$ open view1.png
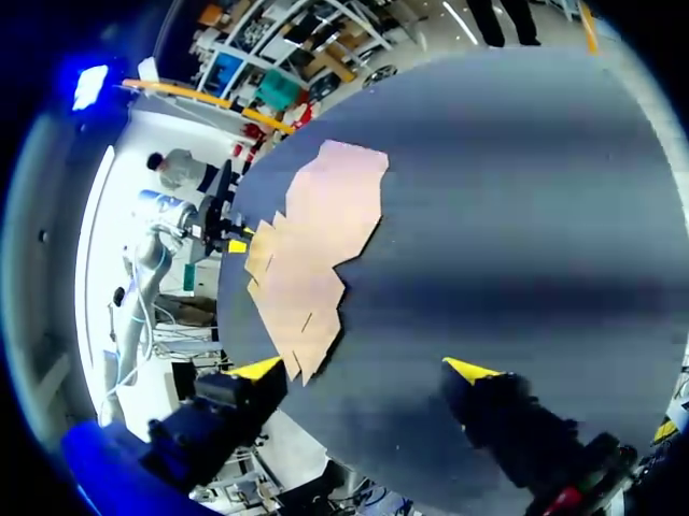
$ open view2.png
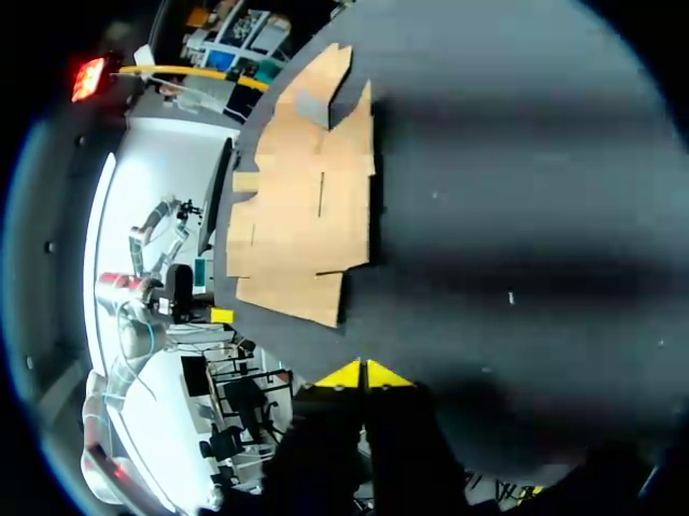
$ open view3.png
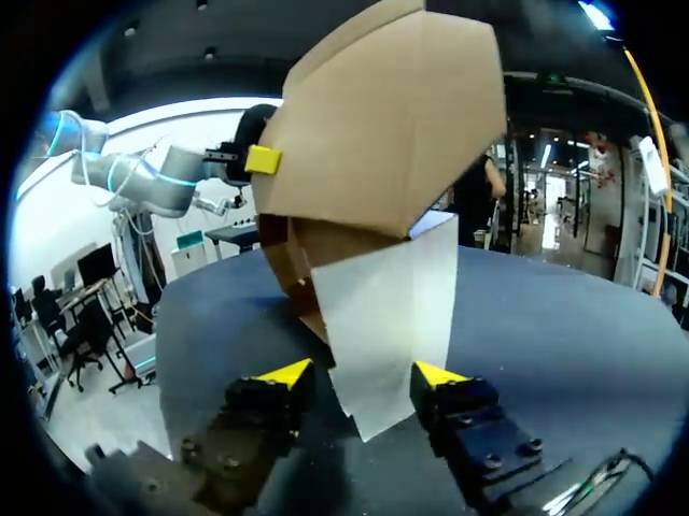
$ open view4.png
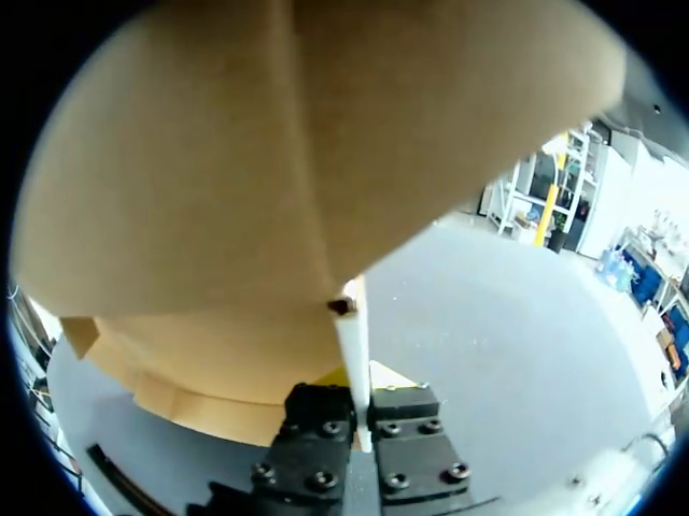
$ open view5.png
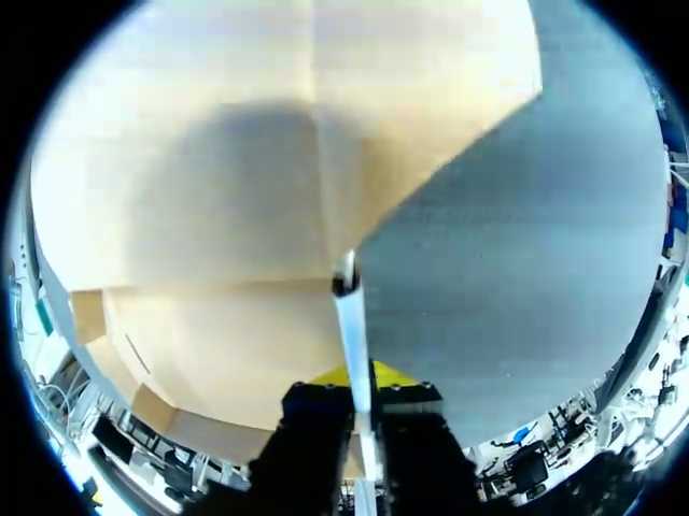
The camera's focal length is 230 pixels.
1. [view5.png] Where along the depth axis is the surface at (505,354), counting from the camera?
11.3cm
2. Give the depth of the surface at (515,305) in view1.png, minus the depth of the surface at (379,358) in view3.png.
6.8cm
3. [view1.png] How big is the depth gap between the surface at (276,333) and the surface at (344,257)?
10.8cm
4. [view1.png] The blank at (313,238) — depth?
37.4cm
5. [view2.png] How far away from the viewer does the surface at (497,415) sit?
7.9cm
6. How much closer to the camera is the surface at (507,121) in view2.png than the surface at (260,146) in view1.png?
292.5cm
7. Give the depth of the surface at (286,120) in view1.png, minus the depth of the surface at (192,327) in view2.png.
54.6cm
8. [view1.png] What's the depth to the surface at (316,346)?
34.2cm
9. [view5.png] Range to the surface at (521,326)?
10.4cm
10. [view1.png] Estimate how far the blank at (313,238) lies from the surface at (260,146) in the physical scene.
369.2cm
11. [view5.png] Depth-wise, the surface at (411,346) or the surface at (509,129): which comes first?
the surface at (509,129)
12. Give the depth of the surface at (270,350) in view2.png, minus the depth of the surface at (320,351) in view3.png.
3.6cm
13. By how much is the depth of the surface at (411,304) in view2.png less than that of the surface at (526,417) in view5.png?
5.0cm
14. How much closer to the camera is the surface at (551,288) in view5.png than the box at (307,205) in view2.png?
10.8cm
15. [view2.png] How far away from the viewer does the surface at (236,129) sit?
260.6cm
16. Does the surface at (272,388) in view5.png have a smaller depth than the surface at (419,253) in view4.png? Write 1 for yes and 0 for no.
1
